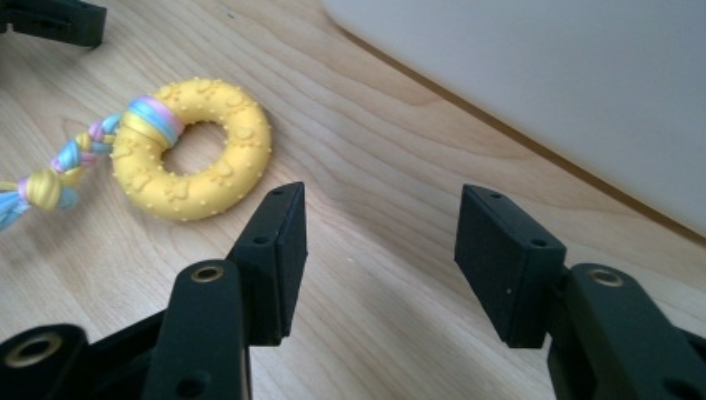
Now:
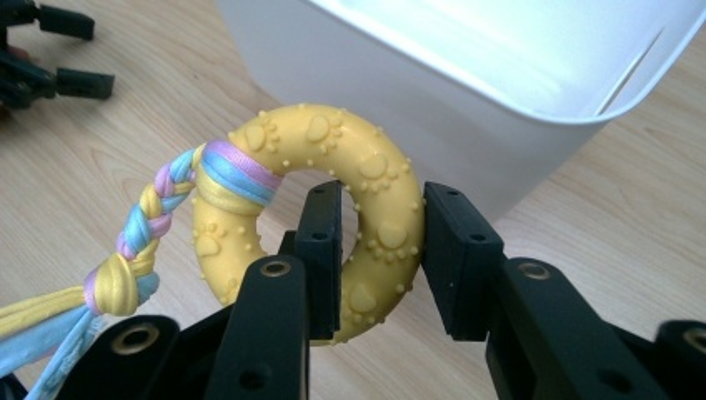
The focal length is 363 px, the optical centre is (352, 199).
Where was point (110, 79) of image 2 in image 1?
[99, 11]
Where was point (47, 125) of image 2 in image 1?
[2, 85]
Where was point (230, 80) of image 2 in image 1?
[284, 20]
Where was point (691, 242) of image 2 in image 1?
out of view
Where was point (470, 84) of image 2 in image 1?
out of view
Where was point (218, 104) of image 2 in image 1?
[266, 52]
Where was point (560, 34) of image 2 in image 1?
out of view
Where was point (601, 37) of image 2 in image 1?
out of view
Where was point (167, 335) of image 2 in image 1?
on the gripper
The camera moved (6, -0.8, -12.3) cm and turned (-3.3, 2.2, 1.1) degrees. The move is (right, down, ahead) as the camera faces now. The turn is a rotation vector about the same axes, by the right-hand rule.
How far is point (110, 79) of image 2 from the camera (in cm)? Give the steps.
Same point in image 1: (99, 11)
Lens distortion: small
Without the rotation = (99, 11) rotated by (3.3, -2.2, -1.1) degrees = (65, -17)
Shift in y = -17 - 79 = -96 px
Pixels from centre = -17 - 199 = -216 px
Depth = (focal length × move down - pixels from centre × move ahead) / shift = (363 × (-0.8) - (-216) × (-12.3)) / (-96) = (-290.4 - 2656.8) / (-96) = -2947.2 / (-96) = 30.7 cm
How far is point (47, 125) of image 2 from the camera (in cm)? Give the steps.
Same point in image 1: (2, 85)
Lens distortion: small
Without the rotation = (2, 85) rotated by (3.3, -2.2, -1.1) degrees = (-36, 64)
Shift in x = -36 - 47 = -83 px
Pixels from centre = -36 - 352 = -388 px
Depth = (focal length × move right - pixels from centre × move ahead) / shift = (363 × 6 - (-388) × (-12.3)) / (-83) = (2178 - 4772.4) / (-83) = -2594.4 / (-83) = 31.3 cm
